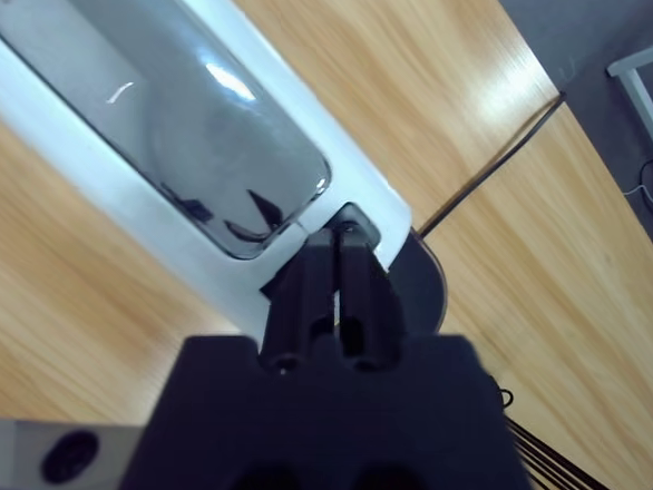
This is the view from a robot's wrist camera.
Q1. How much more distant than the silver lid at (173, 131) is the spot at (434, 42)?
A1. 25.2 centimeters

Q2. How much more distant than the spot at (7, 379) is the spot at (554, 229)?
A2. 13.1 centimeters

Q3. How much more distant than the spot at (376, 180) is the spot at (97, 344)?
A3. 16.8 centimeters

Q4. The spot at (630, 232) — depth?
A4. 44.7 centimeters

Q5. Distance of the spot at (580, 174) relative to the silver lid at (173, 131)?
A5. 48.7 centimeters

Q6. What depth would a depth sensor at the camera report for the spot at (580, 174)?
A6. 42.2 centimeters

